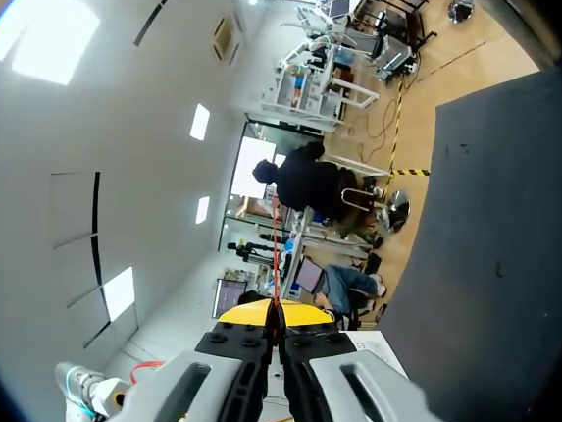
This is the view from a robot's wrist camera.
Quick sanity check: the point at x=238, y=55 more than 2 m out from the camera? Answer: Yes.
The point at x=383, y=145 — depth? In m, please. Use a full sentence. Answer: The camera is separated from the point at x=383, y=145 by 2.02 m.
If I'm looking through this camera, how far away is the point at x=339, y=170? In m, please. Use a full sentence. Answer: The z-distance from the camera to the point at x=339, y=170 is 1.41 m.
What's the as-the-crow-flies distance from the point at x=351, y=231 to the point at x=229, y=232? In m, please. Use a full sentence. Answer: The point at x=351, y=231 and the point at x=229, y=232 sit about 4.81 m from each other.
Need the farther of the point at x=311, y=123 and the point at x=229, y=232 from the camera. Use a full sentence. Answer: Comparing the point at x=311, y=123 with the point at x=229, y=232, the object at greater depth is the point at x=229, y=232.
